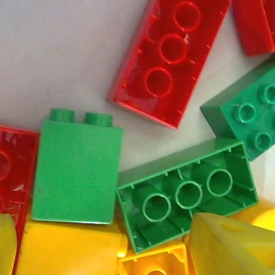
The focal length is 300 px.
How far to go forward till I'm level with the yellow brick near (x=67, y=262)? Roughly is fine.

Around 0.01 meters forward.

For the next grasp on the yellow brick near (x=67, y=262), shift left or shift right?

From what I can see, left.

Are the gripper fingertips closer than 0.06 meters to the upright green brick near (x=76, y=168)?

Yes

